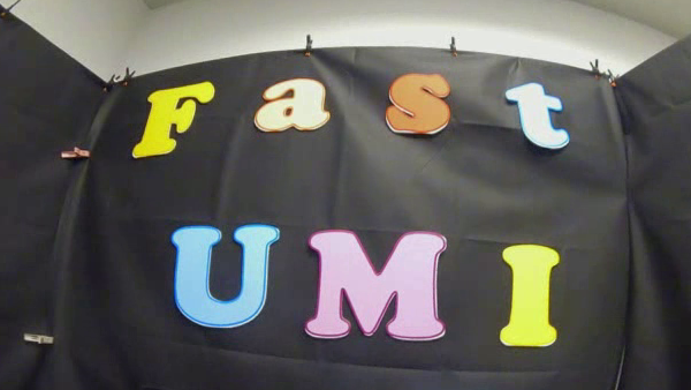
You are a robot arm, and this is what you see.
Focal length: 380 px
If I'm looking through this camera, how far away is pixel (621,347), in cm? 75.3 cm
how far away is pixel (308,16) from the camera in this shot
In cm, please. 150.8 cm
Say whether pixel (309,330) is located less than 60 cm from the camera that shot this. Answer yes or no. No
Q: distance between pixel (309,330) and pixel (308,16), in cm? 145.1 cm
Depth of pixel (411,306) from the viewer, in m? 0.885 m
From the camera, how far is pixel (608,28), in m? 1.380 m
